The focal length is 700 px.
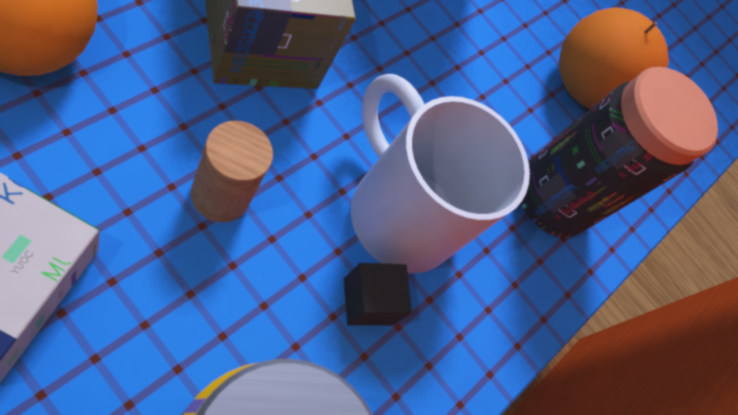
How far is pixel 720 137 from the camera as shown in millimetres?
587

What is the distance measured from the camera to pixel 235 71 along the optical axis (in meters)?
0.424

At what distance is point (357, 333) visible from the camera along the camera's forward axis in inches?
15.77

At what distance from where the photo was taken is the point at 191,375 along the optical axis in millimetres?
359

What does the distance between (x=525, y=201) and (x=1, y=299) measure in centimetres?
31.3

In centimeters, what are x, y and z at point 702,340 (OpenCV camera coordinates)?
(40.5, 16.1, 85.3)

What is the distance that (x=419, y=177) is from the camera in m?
0.354

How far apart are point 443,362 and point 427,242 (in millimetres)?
77

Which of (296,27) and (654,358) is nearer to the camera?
(296,27)

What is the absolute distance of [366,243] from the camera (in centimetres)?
42.0

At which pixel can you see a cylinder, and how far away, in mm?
(231, 170), 351 mm

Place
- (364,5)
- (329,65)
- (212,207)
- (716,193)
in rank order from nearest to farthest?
1. (212,207)
2. (329,65)
3. (364,5)
4. (716,193)

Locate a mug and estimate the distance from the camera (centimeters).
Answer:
[450, 165], 43.8 centimeters

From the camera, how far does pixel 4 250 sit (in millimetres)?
321

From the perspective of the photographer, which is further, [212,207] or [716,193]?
[716,193]

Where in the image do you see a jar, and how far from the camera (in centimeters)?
(619, 151), 39.3 centimeters

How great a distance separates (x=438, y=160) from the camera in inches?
17.28

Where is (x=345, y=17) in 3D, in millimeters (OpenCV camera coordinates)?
(-13, -106, 394)

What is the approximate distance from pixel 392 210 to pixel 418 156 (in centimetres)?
6.8

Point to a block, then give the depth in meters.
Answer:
(377, 295), 0.383 meters

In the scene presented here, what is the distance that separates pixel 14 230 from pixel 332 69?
0.739 feet
